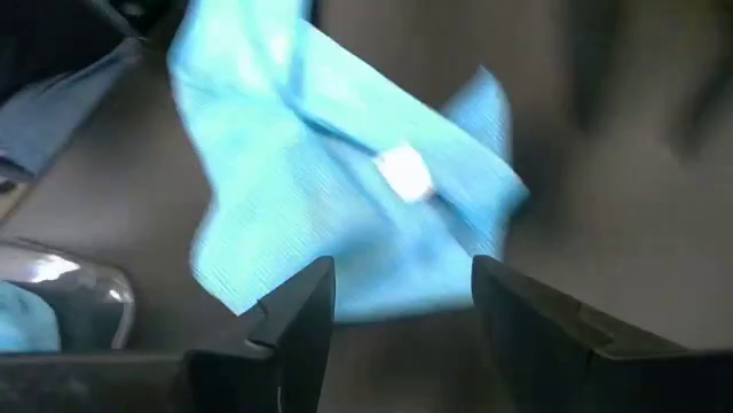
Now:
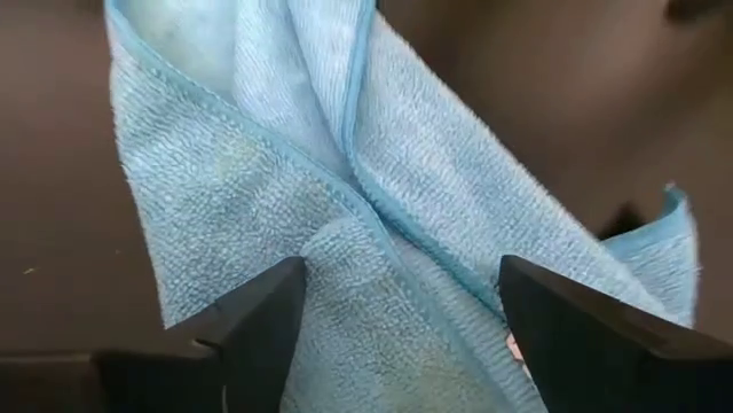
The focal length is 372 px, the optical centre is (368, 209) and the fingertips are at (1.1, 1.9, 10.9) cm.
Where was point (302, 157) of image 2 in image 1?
[268, 109]
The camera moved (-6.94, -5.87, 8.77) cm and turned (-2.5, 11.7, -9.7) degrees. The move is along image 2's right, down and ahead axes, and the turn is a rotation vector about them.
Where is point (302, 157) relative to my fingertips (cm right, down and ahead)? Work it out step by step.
In image 1: (268, 109)
Lens distortion: small
Without the rotation = (268, 109) rotated by (2.5, -11.7, 9.7) degrees = (201, 59)
Disparity in x = 201 − 302 = -101 px
Pixels from centre = 201 − 368 = -167 px
Depth = (focal length × move right − pixels from centre × move ahead) ÷ disparity = (372 × (-6.94) − (-167) × 8.77) ÷ (-101) = (-2581.68 − (-1464.59)) ÷ (-101) = -1117.09 ÷ (-101) = 11.1 cm
Right of the camera = (x − centre x) × depth ÷ focal length = (302 − 368) × 11.1 ÷ 372 = -2.0 cm
Down from the camera = (y − centre y) × depth ÷ focal length = (157 − 209) × 11.1 ÷ 372 = -1.6 cm
From the fingertips = (right, down, depth) − fingertips = (-2.0, -1.6, 11.1) − (1.1, 1.9, 10.9) = (-3.1, -3.5, 0.2) cm
Would the fingertips close on that exact spot? no
